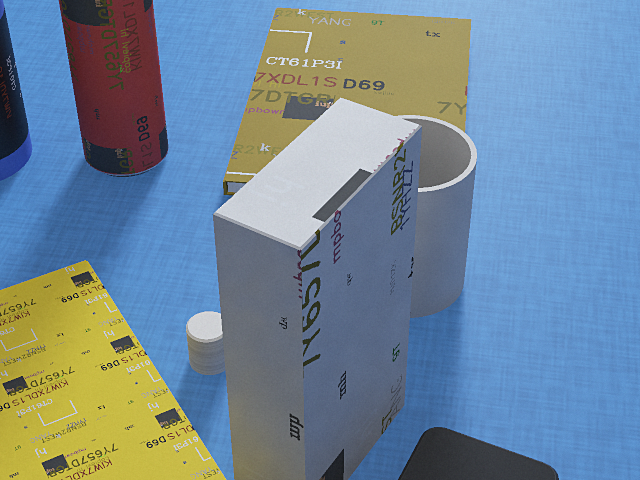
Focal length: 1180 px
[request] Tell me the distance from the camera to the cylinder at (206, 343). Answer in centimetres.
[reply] 59.2cm
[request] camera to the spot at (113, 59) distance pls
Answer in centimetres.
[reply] 67.7cm
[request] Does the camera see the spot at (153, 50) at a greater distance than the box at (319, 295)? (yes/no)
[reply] Yes
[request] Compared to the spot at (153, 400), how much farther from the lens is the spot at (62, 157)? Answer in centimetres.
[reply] 17.5cm
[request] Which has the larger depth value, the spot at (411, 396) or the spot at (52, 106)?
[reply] The spot at (52, 106)
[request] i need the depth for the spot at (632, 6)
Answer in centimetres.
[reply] 89.5cm
